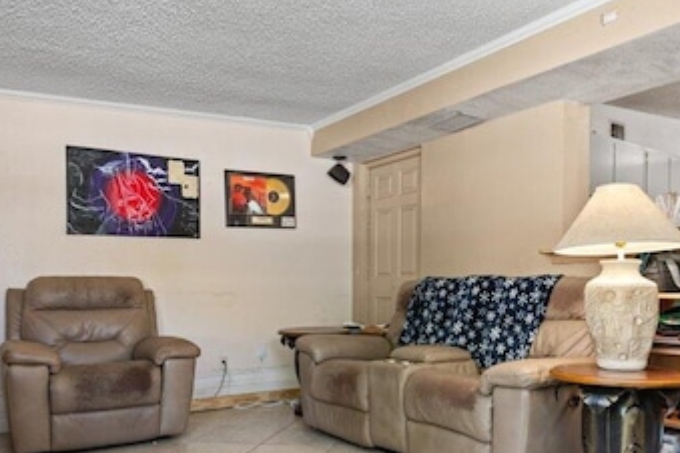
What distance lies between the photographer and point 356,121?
15.3 ft

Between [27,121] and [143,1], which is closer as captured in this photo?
[143,1]

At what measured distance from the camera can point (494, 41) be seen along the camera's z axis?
332cm

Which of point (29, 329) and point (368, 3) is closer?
point (368, 3)

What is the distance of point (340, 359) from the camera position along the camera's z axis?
3.59 m

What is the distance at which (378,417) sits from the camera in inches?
123

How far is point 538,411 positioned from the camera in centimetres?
237

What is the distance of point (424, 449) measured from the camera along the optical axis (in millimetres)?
2800

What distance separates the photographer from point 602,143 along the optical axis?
374 cm

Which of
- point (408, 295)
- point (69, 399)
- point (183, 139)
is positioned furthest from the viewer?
point (183, 139)

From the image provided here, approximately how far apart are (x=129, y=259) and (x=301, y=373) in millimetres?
1623

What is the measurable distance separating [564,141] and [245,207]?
2574mm

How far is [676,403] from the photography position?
2.42 m

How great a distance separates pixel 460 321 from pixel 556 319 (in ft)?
2.06

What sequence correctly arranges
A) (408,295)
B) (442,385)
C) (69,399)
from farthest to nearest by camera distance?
1. (408,295)
2. (69,399)
3. (442,385)

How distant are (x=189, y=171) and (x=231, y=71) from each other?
1.13 meters

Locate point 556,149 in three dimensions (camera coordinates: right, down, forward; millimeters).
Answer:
(1284, -447, 3519)

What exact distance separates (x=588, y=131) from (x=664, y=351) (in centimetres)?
162

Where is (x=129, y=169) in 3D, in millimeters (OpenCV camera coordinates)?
(-1488, -380, 4635)

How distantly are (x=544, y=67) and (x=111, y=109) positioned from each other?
3066mm

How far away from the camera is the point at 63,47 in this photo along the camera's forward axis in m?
3.62

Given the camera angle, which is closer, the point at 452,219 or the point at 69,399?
the point at 69,399

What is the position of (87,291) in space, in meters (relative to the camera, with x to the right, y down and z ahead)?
(-1.62, 0.45, 4.11)
